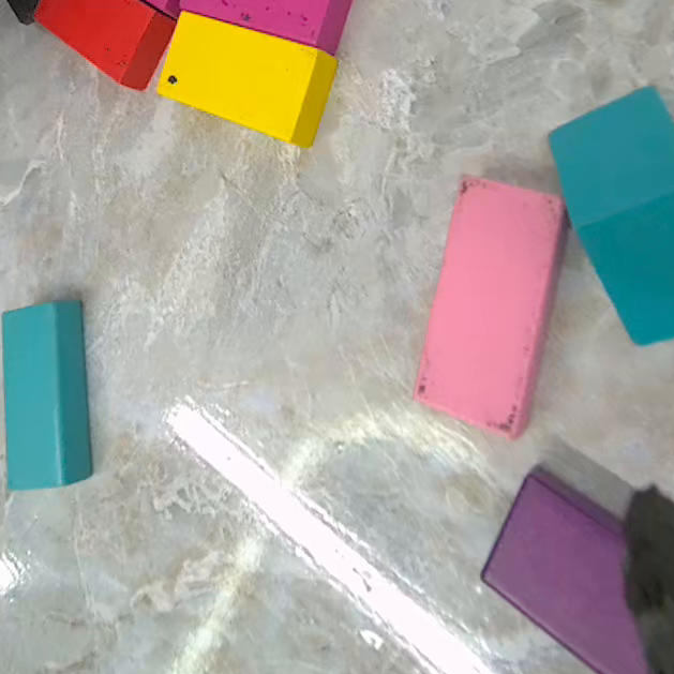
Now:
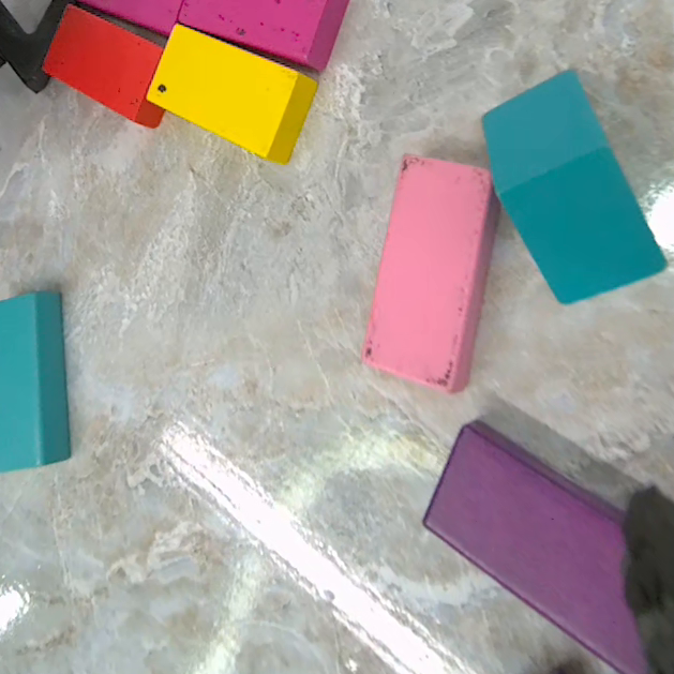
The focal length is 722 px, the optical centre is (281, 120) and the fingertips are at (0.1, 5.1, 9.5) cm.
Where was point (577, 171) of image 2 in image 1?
[663, 204]
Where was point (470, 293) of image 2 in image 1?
[537, 331]
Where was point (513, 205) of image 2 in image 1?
[586, 235]
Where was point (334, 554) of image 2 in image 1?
[377, 597]
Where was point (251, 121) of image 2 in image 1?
[270, 108]
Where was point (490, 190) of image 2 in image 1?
[561, 219]
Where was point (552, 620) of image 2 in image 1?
out of view
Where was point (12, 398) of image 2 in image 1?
[30, 408]
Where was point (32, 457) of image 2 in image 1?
[53, 473]
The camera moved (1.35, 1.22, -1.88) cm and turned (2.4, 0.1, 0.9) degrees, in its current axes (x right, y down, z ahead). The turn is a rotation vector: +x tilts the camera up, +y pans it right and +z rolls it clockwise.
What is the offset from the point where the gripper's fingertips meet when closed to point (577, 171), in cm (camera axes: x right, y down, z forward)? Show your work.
In image 1: (663, 204)
Lens distortion: small
With the camera's turn undone = (663, 204) rotated by (-2.4, -0.1, -0.9) degrees = (665, 229)
Parallax in x = 665 - 577 = 88 px
Pixels from centre = 665 - 281 = 384 px
Depth = (focal length * move right - pixels from centre * move ahead) / parallax = (722 * 1.35 - 384 * (-1.88)) / 88 = (974.7 - (-721.92)) / 88 = 1696.62 / 88 = 19.3 cm
Right of the camera = (x - centre x) * depth / focal length = (577 - 281) * 19.3 / 722 = 7.9 cm
Down from the camera = (y - centre y) * depth / focal length = (171 - 120) * 19.3 / 722 = 1.4 cm
From the fingertips = (right, down, depth) - fingertips = (7.9, 1.4, 19.3) - (0.1, 5.1, 9.5) = (7.8, -3.7, 9.8) cm
Between the fingers? no
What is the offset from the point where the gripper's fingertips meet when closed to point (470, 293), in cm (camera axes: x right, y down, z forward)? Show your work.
In image 1: (537, 331)
Lens distortion: small
With the camera's turn undone = (537, 331) rotated by (-2.4, -0.1, -0.9) degrees = (543, 360)
Parallax in x = 543 - 470 = 73 px
Pixels from centre = 543 - 281 = 262 px
Depth = (focal length * move right - pixels from centre * move ahead) / parallax = (722 * 1.35 - 262 * (-1.88)) / 73 = (974.7 - (-492.56)) / 73 = 1467.26 / 73 = 20.1 cm
Right of the camera: about 5.3 cm
Down from the camera: about 4.5 cm
From the fingertips = (right, down, depth) - fingertips = (5.3, 4.5, 20.1) - (0.1, 5.1, 9.5) = (5.2, -0.6, 10.6) cm
Between the fingers? no
